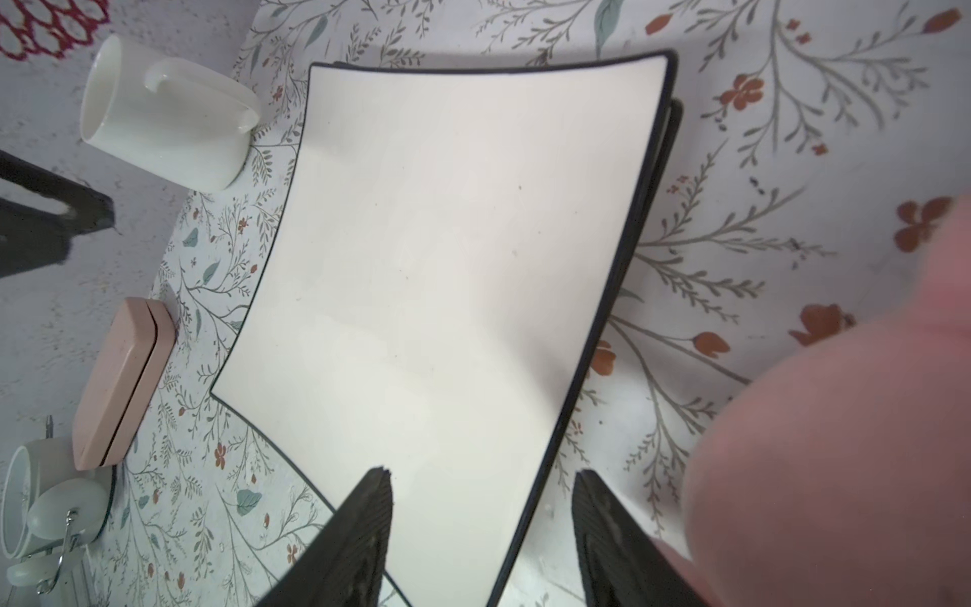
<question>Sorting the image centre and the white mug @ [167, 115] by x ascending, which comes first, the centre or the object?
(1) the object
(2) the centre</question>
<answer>1</answer>
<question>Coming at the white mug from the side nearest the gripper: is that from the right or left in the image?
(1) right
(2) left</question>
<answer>1</answer>
